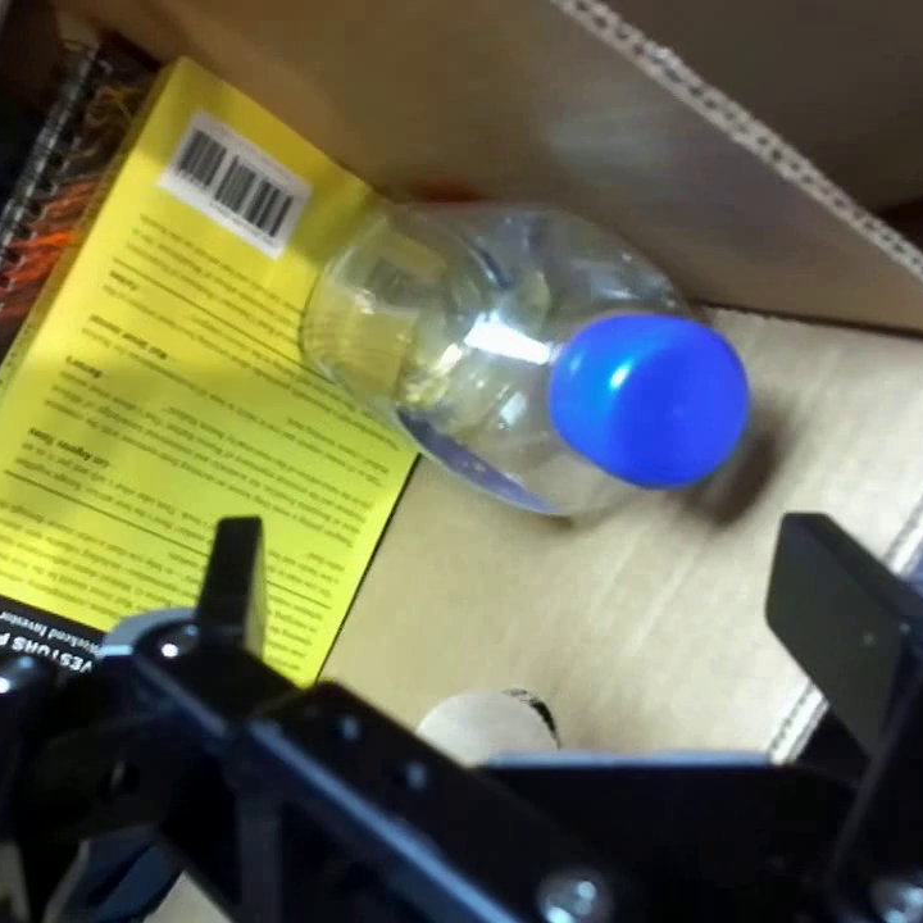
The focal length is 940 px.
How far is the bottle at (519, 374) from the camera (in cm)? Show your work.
Actual size: about 6.8 cm
Edges: (447, 467), (624, 242)
Apparent size = sqrt((624 - 447)^2 + (467 - 242)^2) = 286 px
Depth = focal length * actual size / apparent size = 940 * 6.8 / 286 = 22.3 cm
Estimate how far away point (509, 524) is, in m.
0.280
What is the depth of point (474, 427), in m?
0.227
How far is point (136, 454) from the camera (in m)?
0.311
